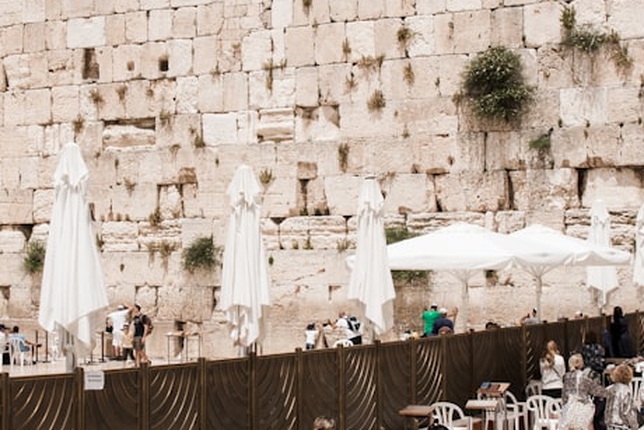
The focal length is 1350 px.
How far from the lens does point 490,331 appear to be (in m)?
13.3

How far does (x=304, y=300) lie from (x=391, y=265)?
533cm

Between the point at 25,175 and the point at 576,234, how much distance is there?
28.7 ft

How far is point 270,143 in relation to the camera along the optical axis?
19890 mm

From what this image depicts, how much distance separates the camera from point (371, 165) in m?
19.3

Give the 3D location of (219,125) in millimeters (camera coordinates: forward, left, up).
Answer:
(20254, 1541, 1342)

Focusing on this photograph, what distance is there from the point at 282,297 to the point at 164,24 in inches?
182

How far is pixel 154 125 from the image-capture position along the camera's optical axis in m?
20.7

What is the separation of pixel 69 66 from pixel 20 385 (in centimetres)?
1387

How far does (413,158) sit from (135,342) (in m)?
4.75

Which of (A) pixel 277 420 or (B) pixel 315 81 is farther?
(B) pixel 315 81

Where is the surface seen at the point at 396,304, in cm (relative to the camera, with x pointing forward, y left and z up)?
(1912, -105, -126)

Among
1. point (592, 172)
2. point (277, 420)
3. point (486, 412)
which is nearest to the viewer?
point (277, 420)

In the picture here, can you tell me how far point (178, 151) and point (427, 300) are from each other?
449cm

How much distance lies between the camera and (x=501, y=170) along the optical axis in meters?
18.7

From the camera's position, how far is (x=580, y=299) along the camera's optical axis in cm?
1825

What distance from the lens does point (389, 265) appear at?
46.1 feet

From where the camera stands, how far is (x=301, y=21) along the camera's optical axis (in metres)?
19.8

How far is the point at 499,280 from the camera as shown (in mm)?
18474

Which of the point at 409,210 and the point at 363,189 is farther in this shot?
the point at 409,210

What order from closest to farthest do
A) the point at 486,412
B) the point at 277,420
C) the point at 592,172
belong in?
the point at 277,420 < the point at 486,412 < the point at 592,172

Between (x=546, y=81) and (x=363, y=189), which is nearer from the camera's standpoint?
(x=363, y=189)

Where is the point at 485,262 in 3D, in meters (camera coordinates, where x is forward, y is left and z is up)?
(14.12, -1.70, -0.49)
